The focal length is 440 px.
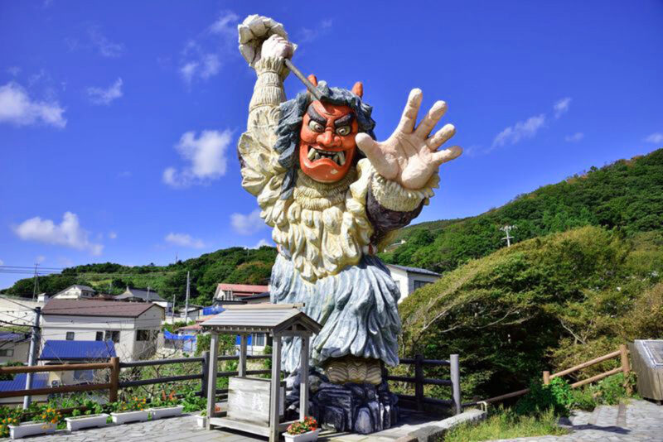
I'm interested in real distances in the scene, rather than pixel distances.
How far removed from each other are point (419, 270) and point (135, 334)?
1632 centimetres

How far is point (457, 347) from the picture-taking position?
42.9 feet

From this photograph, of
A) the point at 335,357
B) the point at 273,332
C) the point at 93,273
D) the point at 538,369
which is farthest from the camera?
the point at 93,273

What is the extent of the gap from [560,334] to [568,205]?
26.5 m

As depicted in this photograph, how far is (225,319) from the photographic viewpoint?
5391 millimetres

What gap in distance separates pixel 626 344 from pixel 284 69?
9152mm

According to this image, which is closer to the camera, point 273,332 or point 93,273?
point 273,332

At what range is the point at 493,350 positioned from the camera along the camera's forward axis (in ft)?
43.0

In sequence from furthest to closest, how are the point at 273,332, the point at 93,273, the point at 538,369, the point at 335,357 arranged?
the point at 93,273 > the point at 538,369 > the point at 335,357 > the point at 273,332

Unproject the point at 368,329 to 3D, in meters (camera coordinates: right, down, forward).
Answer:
(0.46, 1.36, 5.56)

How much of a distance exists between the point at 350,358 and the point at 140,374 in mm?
7969

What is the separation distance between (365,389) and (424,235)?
39.4 metres

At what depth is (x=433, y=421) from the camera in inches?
230

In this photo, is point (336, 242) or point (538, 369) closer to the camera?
point (336, 242)

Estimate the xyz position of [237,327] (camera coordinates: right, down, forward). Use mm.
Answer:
(-1075, 1218, 5062)

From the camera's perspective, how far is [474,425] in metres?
5.62

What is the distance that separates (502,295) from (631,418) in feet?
20.5

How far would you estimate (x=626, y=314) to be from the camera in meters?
11.4

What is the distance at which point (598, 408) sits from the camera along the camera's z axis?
7969mm

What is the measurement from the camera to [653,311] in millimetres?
10289

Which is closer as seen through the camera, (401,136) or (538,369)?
(401,136)

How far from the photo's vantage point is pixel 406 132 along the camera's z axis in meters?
5.48

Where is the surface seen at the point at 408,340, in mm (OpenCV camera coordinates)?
(2221, 3469, 12828)
